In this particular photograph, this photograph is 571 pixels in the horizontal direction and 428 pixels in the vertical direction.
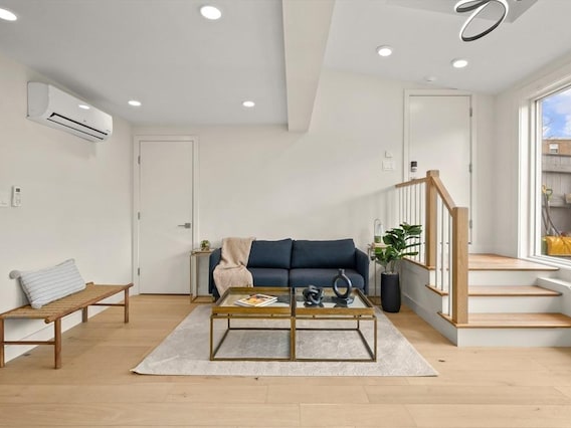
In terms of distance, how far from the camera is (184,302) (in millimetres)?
4325

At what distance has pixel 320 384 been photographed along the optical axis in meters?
2.26

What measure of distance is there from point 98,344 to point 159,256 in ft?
6.08

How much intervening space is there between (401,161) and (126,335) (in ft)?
12.6

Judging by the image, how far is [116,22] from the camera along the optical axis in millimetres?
2298

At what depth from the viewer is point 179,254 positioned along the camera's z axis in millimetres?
4736

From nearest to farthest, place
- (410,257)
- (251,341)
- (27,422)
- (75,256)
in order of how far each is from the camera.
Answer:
(27,422), (251,341), (75,256), (410,257)

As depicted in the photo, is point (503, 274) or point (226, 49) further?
point (503, 274)

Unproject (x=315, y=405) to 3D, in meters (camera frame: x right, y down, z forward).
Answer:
(0.18, 1.14, 2.02)

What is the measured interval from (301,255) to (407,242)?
53.9 inches

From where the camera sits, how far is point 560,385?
2.24 m

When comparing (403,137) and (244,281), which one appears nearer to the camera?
(244,281)

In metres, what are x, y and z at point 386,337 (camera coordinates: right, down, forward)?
(0.92, 1.12, 3.08)

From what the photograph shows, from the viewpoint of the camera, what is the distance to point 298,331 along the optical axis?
3216mm

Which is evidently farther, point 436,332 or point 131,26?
point 436,332

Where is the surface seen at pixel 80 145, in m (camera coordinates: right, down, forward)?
(-2.15, -0.72, 3.60)

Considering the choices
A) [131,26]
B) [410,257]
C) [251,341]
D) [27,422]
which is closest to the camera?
[27,422]

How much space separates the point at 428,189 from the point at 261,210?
2.17 m

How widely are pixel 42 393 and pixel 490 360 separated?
3.15 m

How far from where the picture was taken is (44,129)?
10.0 feet

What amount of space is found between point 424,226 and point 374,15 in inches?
89.5

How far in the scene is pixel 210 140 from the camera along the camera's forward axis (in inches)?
187

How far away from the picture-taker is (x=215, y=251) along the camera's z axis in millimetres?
4246
